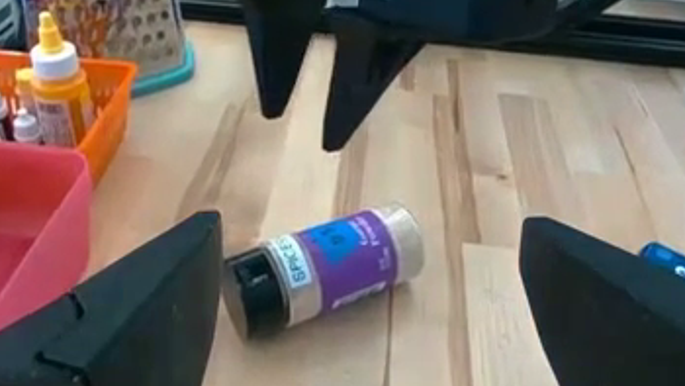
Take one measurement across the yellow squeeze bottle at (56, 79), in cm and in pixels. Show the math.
True size ≈ 3.3 cm
Edge pixels: (31, 85), (83, 74)
Size in pixels = √((83 - 31)² + (85 - 74)²) = 53 px
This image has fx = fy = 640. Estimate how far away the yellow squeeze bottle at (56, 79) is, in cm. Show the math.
Distance from the camera = focal length · true size / size in pixels = 640 · 3.3 / 53 = 39.8 cm
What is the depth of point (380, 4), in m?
0.244
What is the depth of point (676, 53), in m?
0.624
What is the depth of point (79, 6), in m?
0.498
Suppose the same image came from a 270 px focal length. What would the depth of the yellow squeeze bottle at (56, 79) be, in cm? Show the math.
Distance from the camera = focal length · true size / size in pixels = 270 · 3.3 / 53 = 16.8 cm
